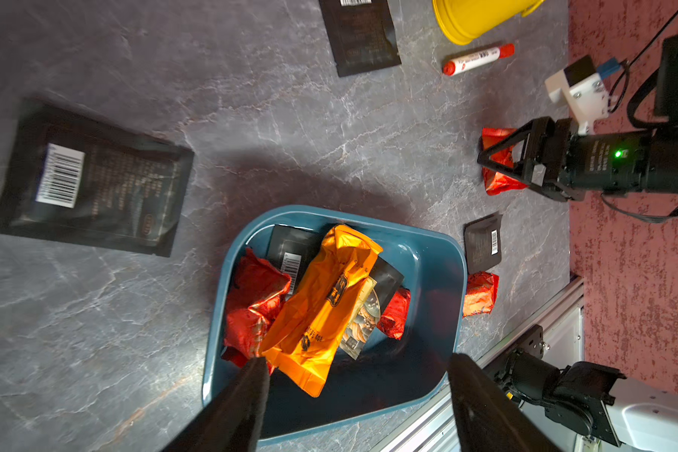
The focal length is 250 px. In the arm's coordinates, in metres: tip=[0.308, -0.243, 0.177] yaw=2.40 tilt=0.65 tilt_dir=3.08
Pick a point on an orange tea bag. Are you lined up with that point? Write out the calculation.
Orange tea bag: at (302, 339)
Going straight down, the gripper lands at: (281, 284)
Error right in the picture ≈ 0.010 m
Error up in the picture ≈ -0.037 m
Picture right, in the arm's axes = (cos(yaw), sin(yaw)) = (cos(2.40), sin(2.40)) = (-0.737, 0.675)
Picture up, in the arm's axes = (-sin(yaw), cos(yaw)) = (-0.675, -0.737)
Move = error right × picture right + error up × picture up = 0.010 × (-0.737, 0.675) + (-0.037) × (-0.675, -0.737) = (0.018, 0.034) m
Goal = tip + move = (0.308, -0.243) + (0.018, 0.034) = (0.326, -0.209) m
Length of the move = √(0.018² + 0.034²) = 0.038 m
Lined up (within 0.02 m)? 0.038 ≥ 0.02, so no
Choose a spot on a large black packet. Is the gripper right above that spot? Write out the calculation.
Large black packet: at (96, 181)
Going straight down, the gripper lands at: (281, 284)
Error right in the picture ≈ -0.111 m
Error up in the picture ≈ 0.073 m
Picture right, in the arm's axes = (cos(yaw), sin(yaw)) = (cos(2.40), sin(2.40)) = (-0.737, 0.675)
Picture up, in the arm's axes = (-sin(yaw), cos(yaw)) = (-0.675, -0.737)
Move = error right × picture right + error up × picture up = -0.111 × (-0.737, 0.675) + 0.073 × (-0.675, -0.737) = (0.033, -0.129) m
Goal = tip + move = (0.308, -0.243) + (0.033, -0.129) = (0.341, -0.372) m
Length of the move = √(0.033² + (-0.129)²) = 0.133 m
Lined up (within 0.02 m)? 0.133 ≥ 0.02, so no
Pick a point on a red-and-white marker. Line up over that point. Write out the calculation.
Red-and-white marker: at (478, 58)
Going straight down, the gripper lands at: (281, 284)
Error right in the picture ≈ 0.272 m
Error up in the picture ≈ 0.238 m
Picture right, in the arm's axes = (cos(yaw), sin(yaw)) = (cos(2.40), sin(2.40)) = (-0.737, 0.675)
Picture up, in the arm's axes = (-sin(yaw), cos(yaw)) = (-0.675, -0.737)
Move = error right × picture right + error up × picture up = 0.272 × (-0.737, 0.675) + 0.238 × (-0.675, -0.737) = (-0.361, 0.008) m
Goal = tip + move = (0.308, -0.243) + (-0.361, 0.008) = (-0.053, -0.235) m
Length of the move = √((-0.361)² + 0.008²) = 0.361 m
Lined up before the move (within 0.02 m)? 0.361 ≥ 0.02, so no
